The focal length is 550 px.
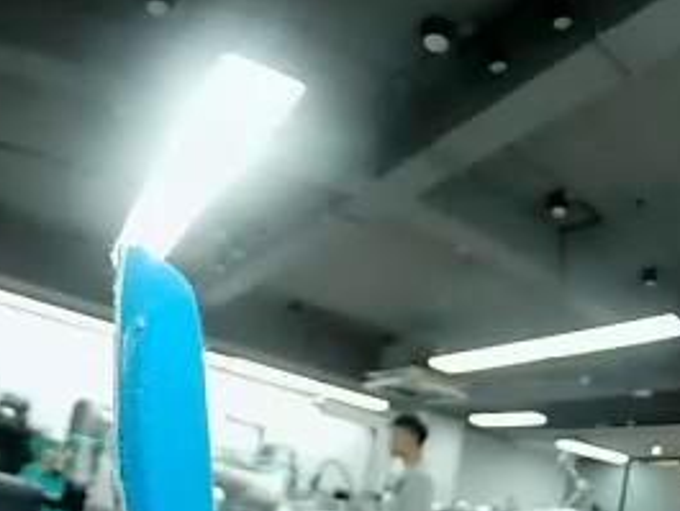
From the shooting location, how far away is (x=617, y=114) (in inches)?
90.28

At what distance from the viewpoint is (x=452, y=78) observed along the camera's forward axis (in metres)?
2.220

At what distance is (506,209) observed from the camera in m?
3.160

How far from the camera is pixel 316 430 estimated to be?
16.206 ft

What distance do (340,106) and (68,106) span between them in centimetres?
149.2

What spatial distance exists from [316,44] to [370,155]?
642 mm

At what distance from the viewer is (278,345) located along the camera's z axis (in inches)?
188.56

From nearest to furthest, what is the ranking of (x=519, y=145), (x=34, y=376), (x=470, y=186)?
(x=519, y=145)
(x=470, y=186)
(x=34, y=376)

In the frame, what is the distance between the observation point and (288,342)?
4.839 m

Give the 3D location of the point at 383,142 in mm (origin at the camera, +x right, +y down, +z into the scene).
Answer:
(228, -541, 2602)

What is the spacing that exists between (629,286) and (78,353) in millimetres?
4512

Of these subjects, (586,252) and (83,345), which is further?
(83,345)

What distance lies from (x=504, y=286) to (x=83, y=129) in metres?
2.980

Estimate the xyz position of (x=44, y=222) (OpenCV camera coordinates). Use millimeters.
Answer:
(-2393, -322, 3994)

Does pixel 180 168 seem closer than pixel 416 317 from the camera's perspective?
Yes

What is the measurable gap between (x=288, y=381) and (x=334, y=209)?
2575 mm

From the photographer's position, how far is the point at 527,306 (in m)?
4.028

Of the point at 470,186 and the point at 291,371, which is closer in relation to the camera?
the point at 470,186

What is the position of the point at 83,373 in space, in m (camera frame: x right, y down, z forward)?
(-2.156, 0.999, 4.162)

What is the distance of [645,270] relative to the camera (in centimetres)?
343.4

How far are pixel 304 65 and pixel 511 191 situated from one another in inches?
55.61

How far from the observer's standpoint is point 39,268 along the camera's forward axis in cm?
409.0

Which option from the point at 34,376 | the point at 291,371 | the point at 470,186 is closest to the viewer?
the point at 470,186
